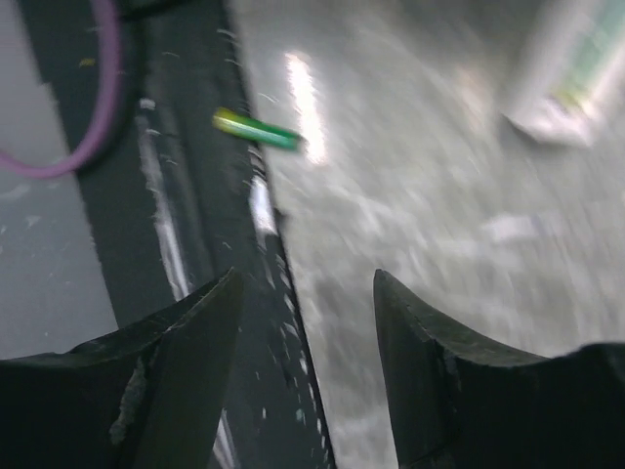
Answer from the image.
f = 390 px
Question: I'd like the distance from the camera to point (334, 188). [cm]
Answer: 20.5 centimetres

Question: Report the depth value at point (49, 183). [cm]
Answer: 24.0 centimetres

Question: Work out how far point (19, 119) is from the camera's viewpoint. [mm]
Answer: 237 millimetres

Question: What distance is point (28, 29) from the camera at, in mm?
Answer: 226 millimetres

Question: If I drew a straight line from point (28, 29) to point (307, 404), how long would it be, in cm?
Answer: 27.6 centimetres

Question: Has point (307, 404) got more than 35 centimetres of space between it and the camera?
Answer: no

